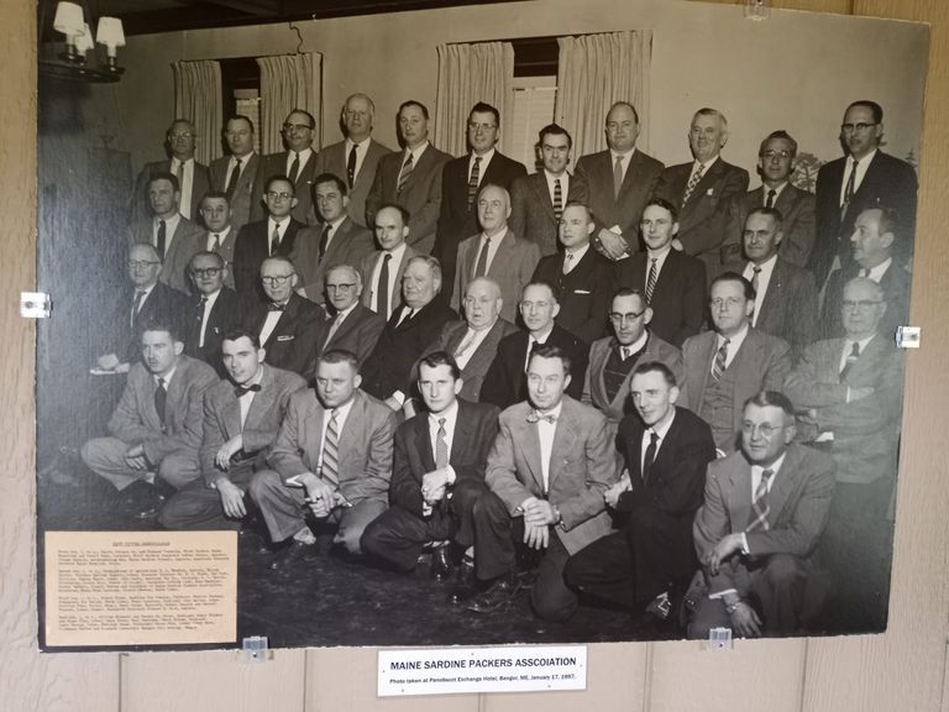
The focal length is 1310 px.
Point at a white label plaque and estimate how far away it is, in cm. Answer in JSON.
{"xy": [482, 670], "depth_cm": 94.2}
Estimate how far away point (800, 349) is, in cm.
94.1
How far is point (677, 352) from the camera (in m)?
0.923
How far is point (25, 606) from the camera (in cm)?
88.9
